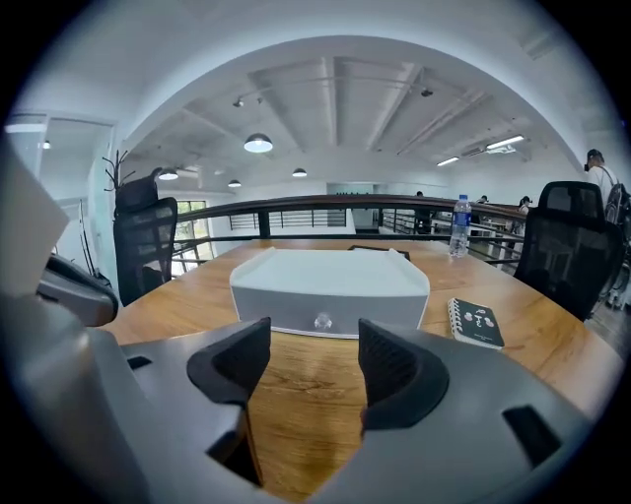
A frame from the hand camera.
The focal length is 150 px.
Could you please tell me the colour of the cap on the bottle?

White

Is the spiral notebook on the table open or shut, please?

Shut

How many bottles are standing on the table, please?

There is one bottle on the table.

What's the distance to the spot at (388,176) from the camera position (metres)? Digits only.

5.24

